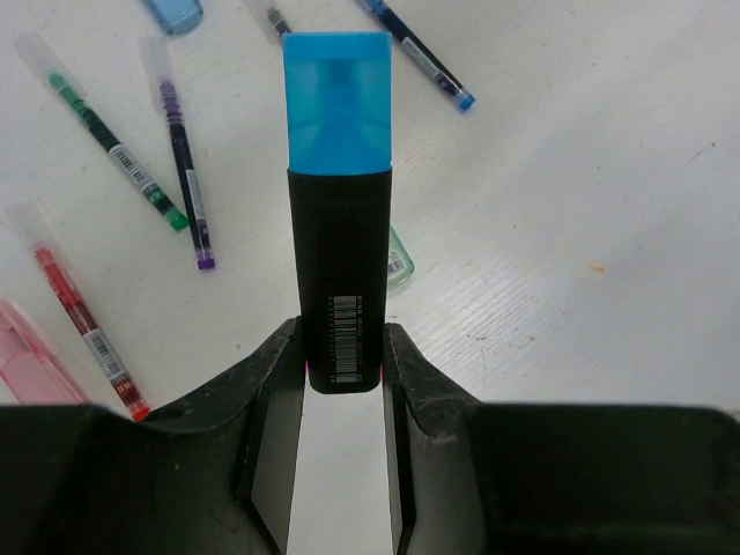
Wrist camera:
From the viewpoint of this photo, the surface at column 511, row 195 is 290 mm away.
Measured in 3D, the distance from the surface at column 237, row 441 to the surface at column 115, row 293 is 230 mm.
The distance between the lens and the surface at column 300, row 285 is 133 mm.
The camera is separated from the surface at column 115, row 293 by 262 mm.
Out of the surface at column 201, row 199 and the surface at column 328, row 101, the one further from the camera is the surface at column 201, row 199.
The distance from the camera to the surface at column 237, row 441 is 69 mm.
